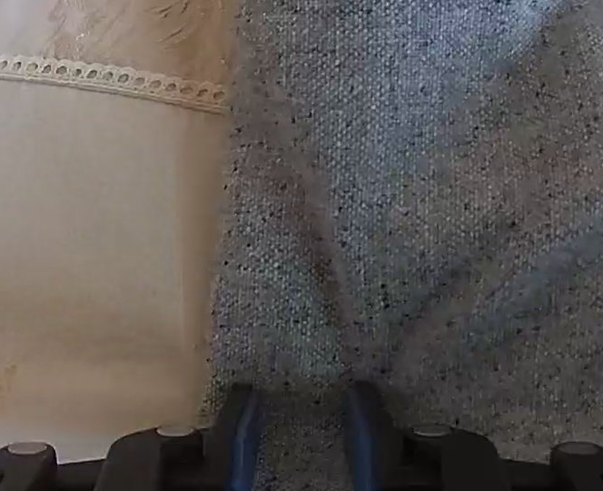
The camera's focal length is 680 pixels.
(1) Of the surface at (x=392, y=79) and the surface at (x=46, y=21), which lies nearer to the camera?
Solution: The surface at (x=392, y=79)
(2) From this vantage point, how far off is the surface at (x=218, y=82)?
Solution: Around 18.1 cm
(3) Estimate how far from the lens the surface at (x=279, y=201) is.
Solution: Around 14.9 cm
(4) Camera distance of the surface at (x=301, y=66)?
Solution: Around 15.1 cm
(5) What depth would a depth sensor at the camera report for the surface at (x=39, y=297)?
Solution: Around 16.1 cm
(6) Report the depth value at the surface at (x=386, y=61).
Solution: Around 15.0 cm
